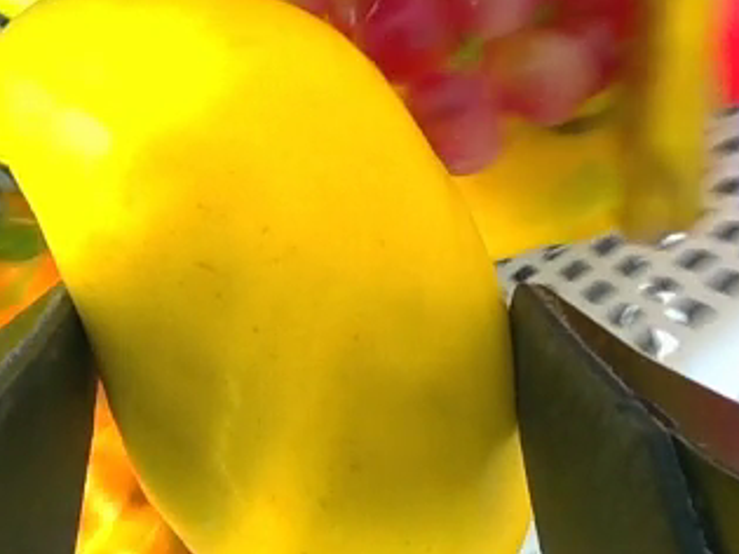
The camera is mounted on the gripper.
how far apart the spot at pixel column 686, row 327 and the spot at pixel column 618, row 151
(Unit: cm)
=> 4.4 centimetres
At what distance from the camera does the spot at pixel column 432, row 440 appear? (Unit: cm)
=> 12.6 centimetres
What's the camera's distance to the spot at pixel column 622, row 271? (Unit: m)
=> 0.227 metres
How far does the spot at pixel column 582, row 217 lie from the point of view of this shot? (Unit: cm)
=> 19.7 centimetres
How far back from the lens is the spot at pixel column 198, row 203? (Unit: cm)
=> 11.1 centimetres
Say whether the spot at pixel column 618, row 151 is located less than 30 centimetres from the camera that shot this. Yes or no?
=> Yes
